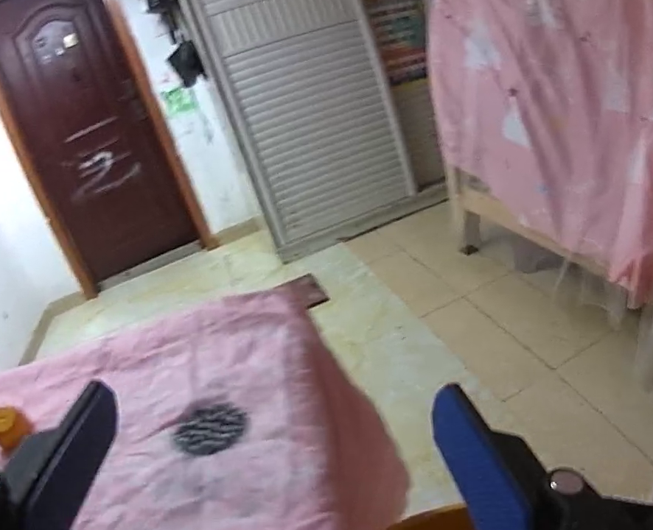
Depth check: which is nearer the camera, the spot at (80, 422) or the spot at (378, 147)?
the spot at (80, 422)
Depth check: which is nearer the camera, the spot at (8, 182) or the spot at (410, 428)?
the spot at (410, 428)
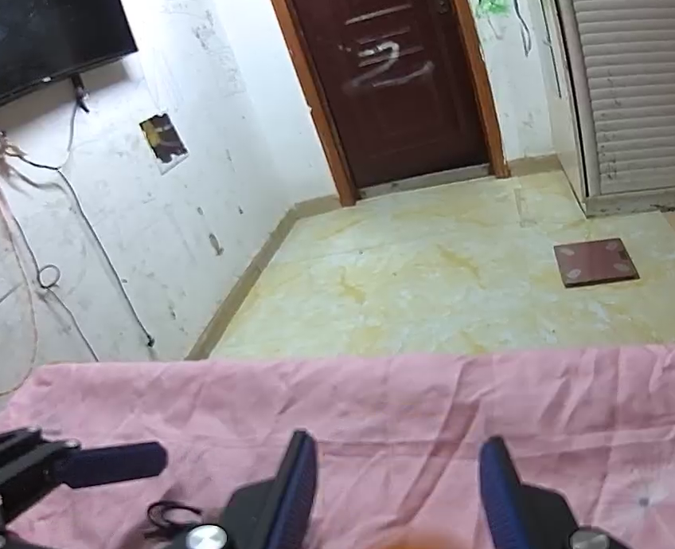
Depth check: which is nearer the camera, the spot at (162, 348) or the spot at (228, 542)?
the spot at (228, 542)
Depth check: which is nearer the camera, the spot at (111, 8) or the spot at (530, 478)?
the spot at (530, 478)
